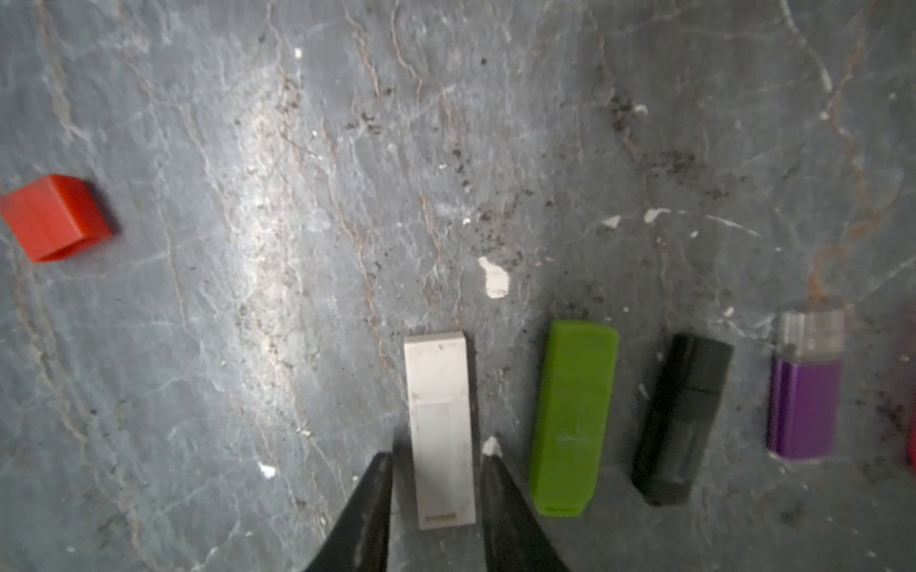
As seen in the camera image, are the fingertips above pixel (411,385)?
No
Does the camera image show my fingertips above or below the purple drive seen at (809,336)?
Below
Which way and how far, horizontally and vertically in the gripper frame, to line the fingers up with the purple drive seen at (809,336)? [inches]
Right: 4.5 inches, up: 1.2 inches
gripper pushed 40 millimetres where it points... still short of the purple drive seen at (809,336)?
No
